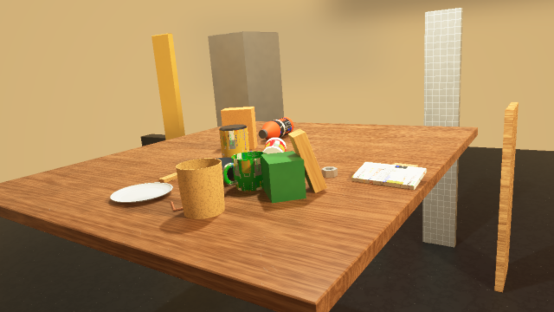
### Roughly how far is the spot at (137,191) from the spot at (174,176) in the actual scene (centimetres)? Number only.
10.8

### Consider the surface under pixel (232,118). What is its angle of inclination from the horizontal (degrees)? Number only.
90

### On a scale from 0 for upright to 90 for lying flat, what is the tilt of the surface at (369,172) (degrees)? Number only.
76

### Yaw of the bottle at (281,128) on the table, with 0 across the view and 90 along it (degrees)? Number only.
61

